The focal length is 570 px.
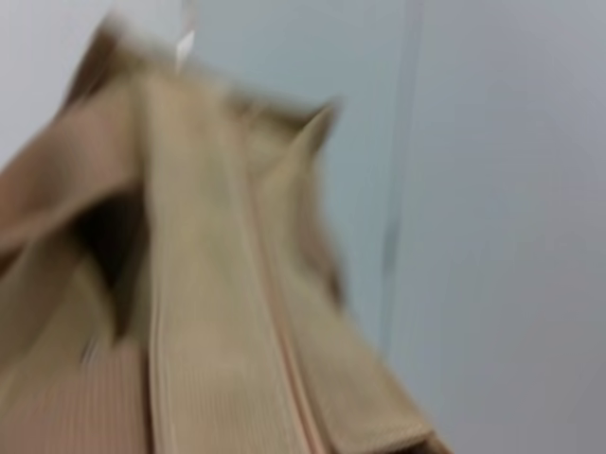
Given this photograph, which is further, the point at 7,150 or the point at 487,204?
the point at 7,150

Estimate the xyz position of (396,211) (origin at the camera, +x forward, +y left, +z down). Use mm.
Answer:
(528, -80, -16)

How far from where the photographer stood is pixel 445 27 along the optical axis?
1.623 ft

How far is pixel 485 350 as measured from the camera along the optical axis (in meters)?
0.46

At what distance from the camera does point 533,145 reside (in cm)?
43.7

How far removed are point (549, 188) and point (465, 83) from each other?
0.12 metres

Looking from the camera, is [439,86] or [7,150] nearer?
[439,86]

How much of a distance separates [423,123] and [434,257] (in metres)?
0.12

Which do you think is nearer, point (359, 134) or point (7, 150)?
point (359, 134)

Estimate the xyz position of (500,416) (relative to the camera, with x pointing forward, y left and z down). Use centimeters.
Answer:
(45.4, -15.0, 14.8)

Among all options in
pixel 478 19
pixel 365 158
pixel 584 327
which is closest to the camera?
pixel 584 327

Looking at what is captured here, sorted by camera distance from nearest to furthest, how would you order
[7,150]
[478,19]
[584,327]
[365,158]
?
1. [584,327]
2. [478,19]
3. [365,158]
4. [7,150]

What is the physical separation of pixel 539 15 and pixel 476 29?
0.172 ft

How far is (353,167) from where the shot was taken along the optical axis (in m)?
0.57

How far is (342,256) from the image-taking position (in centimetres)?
57.6

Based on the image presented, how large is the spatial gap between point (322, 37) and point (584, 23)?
27.0 centimetres

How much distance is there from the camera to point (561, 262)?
1.379 feet

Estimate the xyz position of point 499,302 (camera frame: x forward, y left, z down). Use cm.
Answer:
(45.5, -15.0, 5.8)

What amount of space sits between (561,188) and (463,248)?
92 mm

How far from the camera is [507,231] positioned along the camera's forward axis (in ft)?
1.48

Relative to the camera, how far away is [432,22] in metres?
0.51

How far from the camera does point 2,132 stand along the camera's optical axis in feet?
2.19

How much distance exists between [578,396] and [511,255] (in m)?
0.11
